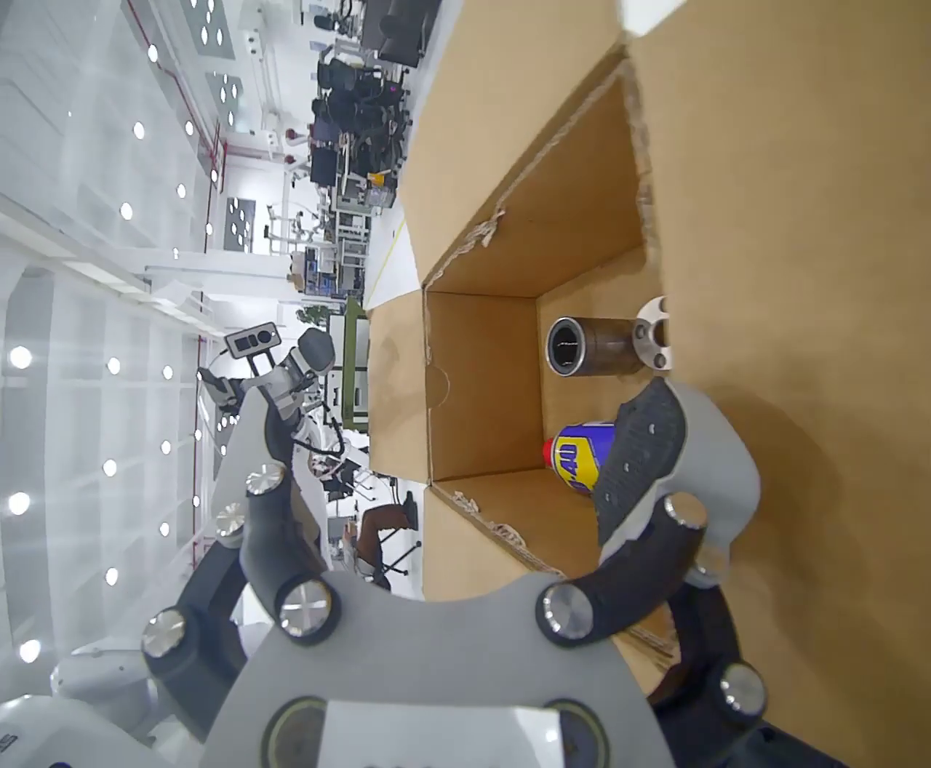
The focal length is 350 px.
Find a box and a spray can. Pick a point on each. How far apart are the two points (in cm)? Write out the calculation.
Box: pixel (783, 172), depth: about 8.2 cm
Spray can: pixel (580, 449), depth: about 28.8 cm
Difference in the image plane: about 11.9 cm
Depth difference = 28.8 - 8.2 = 20.6 cm
Distance = sqrt(difference in the image plane^2 + depth difference^2) = sqrt(11.9^2 + 20.6^2) = 23.8 cm
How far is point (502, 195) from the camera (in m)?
0.233
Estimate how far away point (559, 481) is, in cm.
36.3
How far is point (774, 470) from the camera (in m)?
0.088
